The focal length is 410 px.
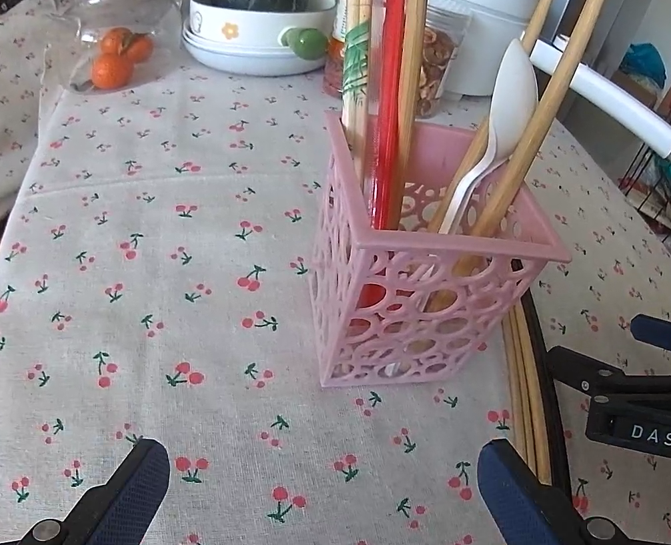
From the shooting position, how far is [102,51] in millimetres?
309

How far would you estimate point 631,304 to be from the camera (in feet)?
0.89

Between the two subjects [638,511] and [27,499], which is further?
[638,511]

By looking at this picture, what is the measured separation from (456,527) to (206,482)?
0.367 ft

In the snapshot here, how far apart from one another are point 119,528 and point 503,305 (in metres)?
0.15

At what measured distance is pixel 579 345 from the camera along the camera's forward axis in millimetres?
232

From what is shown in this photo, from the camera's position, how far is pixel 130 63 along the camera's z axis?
327mm

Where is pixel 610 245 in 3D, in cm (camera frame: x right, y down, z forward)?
(25.3, -3.4, 31.7)

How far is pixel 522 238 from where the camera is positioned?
14.2cm

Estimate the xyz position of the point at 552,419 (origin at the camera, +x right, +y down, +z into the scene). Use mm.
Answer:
(119, 76, 190)

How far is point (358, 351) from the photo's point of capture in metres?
0.16

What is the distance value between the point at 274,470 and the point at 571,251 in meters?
0.28

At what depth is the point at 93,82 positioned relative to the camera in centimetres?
31.6

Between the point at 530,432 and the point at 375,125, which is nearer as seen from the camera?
the point at 375,125

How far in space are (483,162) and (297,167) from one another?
0.17 metres

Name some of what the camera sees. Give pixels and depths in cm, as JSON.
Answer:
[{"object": "white spoon", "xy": [512, 88], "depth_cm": 13.0}, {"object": "desk", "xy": [219, 255], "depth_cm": 22.5}, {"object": "red stick", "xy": [392, 81], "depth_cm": 14.6}, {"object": "pink openwork basket", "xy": [425, 295], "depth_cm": 13.9}, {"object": "bowl", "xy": [265, 41], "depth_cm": 33.2}, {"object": "white pot", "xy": [492, 8], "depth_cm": 32.2}]

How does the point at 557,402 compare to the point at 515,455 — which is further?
the point at 557,402

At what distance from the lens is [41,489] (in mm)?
125
